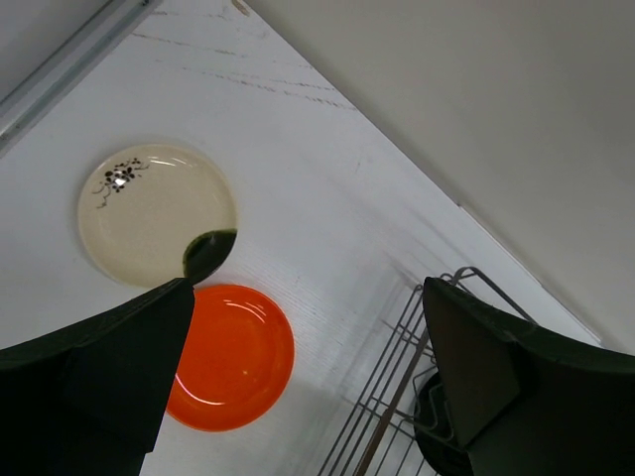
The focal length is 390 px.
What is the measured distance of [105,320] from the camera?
0.325 ft

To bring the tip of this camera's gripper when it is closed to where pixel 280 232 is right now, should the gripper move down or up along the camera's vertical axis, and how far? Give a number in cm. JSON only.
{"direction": "up", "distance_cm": 2.9}

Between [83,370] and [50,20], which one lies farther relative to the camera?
[50,20]

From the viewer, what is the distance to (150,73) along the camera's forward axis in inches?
16.20

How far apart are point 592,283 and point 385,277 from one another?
0.348 metres

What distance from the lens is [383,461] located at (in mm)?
497

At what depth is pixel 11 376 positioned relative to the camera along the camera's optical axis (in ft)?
0.205

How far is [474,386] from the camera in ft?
0.322

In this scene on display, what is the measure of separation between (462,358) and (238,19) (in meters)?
0.484

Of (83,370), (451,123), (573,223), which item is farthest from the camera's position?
(573,223)

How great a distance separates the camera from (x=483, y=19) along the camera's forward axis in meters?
0.347

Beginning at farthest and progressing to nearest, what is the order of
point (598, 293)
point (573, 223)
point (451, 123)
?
point (598, 293) → point (573, 223) → point (451, 123)

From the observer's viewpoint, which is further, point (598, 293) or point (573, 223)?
point (598, 293)

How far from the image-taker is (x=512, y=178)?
500 mm

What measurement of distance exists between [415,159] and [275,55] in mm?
236

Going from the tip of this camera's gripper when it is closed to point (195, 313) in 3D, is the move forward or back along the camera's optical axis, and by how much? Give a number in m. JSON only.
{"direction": "forward", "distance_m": 0.257}

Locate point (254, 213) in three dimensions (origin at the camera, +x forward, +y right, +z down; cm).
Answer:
(45.0, -7.6, -3.5)

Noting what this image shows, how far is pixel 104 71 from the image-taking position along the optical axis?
0.392m

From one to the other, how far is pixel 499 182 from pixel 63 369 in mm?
544

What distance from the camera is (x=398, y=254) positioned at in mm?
535

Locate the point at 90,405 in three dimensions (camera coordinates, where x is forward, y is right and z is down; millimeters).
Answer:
(83, -50, 35)

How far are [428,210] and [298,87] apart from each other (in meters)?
0.249

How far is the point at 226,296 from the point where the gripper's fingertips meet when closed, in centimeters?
28.8

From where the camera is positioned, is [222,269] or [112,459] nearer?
[112,459]

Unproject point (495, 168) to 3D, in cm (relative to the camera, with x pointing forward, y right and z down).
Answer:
(50.1, 22.7, -9.8)

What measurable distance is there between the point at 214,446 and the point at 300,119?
0.389m

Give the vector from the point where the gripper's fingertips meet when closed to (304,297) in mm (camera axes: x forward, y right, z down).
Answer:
(318, -14, 49)
